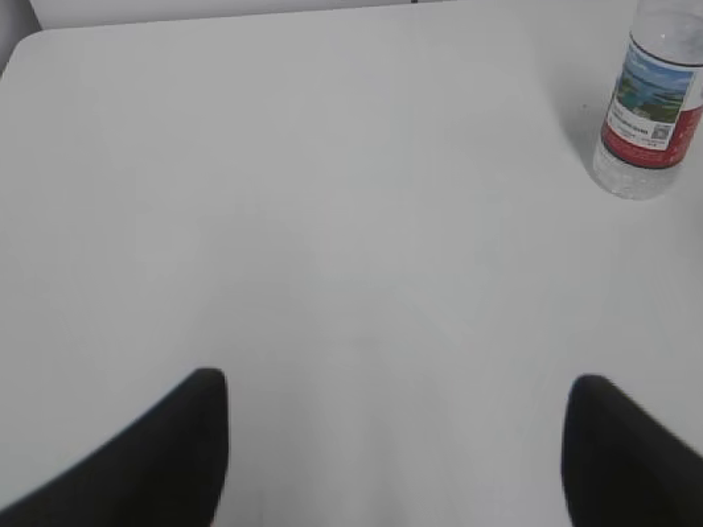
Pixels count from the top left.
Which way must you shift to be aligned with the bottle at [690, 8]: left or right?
Right.
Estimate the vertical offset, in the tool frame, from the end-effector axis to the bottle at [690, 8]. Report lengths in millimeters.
62 millimeters up.
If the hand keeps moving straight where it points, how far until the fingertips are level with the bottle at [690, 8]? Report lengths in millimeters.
318 millimeters.
